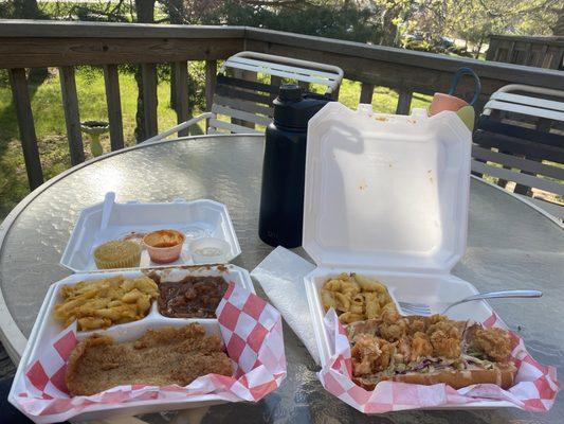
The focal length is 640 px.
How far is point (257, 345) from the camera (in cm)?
62.5
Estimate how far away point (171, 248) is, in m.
0.813
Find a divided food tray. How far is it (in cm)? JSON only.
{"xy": [125, 335], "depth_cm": 66.8}
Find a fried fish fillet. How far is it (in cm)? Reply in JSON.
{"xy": [146, 359], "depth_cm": 64.0}
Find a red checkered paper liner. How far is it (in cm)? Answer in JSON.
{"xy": [434, 395], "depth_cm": 57.4}
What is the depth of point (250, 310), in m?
0.652
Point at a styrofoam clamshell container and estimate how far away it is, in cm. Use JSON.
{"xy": [389, 208], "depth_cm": 81.3}
